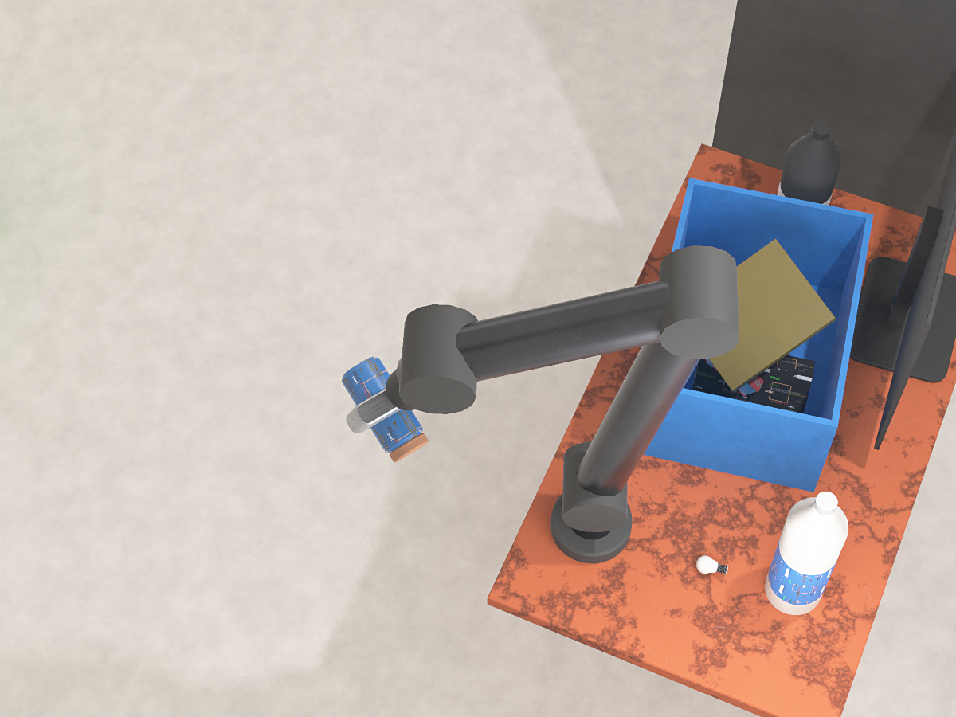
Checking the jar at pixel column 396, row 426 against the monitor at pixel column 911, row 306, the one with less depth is the jar.
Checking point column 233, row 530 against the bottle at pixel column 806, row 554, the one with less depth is the bottle at pixel column 806, row 554.
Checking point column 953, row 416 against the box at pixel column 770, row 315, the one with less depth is the box at pixel column 770, row 315.
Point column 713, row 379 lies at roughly 2.72 m from the camera.
